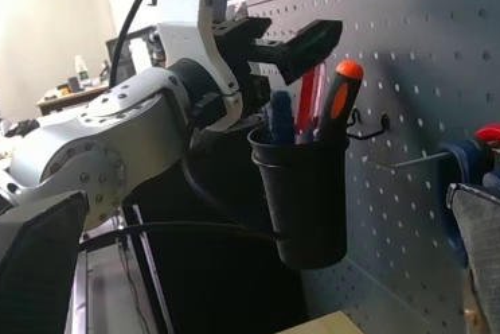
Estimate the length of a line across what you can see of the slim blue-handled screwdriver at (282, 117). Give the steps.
True size ≈ 4.1 cm
Endpoints: (282, 90), (282, 144)
Apparent size = 144 − 90 = 54 px
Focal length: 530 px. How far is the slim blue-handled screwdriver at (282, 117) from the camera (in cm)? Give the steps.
Depth = focal length × true size / apparent size = 530 × 4.1 / 54 = 40.2 cm
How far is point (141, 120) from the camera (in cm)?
31.4
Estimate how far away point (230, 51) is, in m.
0.365
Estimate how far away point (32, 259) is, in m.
0.079
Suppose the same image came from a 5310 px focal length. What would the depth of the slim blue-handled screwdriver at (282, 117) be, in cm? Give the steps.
Depth = focal length × true size / apparent size = 5310 × 4.1 / 54 = 403.2 cm
